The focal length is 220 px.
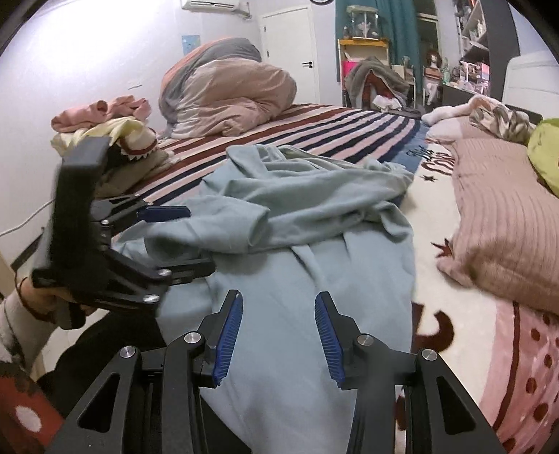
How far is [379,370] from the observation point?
5.7 cm

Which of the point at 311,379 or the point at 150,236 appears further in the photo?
the point at 150,236

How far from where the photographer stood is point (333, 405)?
0.115m

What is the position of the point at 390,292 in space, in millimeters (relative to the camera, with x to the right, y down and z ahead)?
(97, 56, 172)

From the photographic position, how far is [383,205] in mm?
259

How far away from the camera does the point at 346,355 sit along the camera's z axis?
0.069 m

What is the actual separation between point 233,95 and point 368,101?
152.7cm

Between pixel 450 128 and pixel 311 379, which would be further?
pixel 450 128

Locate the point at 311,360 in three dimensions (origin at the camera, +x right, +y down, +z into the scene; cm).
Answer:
(2.5, 10.0, 14.5)

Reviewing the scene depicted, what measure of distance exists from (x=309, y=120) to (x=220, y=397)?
3.317 ft

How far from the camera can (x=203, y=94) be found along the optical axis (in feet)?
2.454

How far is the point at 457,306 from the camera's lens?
0.151 meters

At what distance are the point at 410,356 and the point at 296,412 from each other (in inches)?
4.01

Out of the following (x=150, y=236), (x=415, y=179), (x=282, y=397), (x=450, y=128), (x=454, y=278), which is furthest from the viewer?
(x=450, y=128)

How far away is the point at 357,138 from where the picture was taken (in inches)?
25.60

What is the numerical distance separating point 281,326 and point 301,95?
3568 mm

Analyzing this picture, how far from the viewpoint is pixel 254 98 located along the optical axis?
0.801 metres

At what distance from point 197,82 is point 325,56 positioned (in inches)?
105.87

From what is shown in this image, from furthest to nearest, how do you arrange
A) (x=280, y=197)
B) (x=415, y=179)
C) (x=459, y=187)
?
(x=415, y=179)
(x=459, y=187)
(x=280, y=197)

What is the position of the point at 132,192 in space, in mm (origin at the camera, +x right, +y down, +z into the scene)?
(-335, -83, 426)

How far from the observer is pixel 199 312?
0.608ft

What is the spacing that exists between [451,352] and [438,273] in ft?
0.306

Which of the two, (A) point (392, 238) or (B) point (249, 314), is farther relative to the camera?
(A) point (392, 238)
